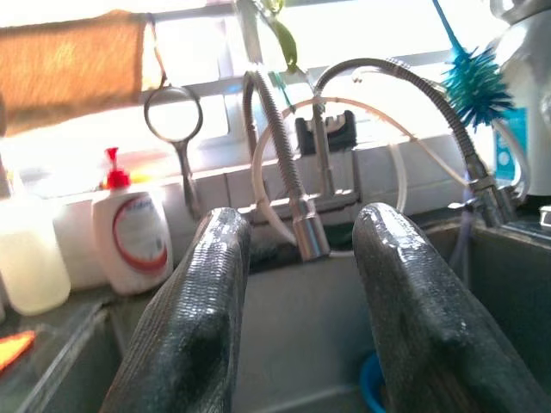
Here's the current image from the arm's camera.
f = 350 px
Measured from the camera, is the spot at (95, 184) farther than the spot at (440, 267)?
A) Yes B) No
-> A)
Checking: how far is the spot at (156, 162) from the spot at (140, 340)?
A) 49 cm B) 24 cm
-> A)
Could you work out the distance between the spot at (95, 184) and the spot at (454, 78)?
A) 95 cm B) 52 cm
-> B)
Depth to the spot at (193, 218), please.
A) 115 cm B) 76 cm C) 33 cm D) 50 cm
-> D)
